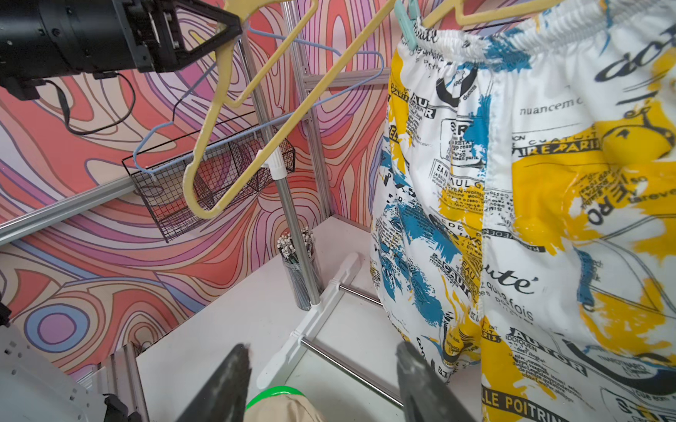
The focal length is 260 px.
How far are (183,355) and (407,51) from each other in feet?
2.426

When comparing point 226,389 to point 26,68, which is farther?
point 26,68

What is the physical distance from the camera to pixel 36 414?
0.310 m

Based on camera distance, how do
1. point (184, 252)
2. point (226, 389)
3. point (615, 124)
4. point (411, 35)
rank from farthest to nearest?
point (184, 252), point (411, 35), point (615, 124), point (226, 389)

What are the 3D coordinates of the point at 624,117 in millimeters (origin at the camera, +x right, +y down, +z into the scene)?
(160, -49, 157)

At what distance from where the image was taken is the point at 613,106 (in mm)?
161

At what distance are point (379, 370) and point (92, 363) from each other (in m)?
0.701

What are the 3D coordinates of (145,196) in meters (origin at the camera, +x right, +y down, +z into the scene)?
(-0.460, -0.033, 0.586)

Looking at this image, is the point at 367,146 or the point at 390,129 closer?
the point at 390,129

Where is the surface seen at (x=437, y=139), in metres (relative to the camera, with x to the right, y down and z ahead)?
(0.102, -0.069, 0.277)

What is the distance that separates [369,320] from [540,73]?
538mm

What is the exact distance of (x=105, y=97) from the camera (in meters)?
0.509

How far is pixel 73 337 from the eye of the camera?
564mm

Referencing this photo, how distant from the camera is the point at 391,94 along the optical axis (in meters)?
0.330

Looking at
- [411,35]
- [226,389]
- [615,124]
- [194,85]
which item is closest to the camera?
[226,389]

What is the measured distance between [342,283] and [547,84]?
564 millimetres

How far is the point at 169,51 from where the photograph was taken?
23.6cm

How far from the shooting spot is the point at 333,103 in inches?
31.74

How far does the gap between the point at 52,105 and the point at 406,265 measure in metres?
0.699

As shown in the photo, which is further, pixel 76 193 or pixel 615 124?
pixel 76 193

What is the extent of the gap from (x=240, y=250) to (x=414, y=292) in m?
0.615

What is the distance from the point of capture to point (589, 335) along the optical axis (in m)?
0.198

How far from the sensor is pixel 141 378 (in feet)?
1.871
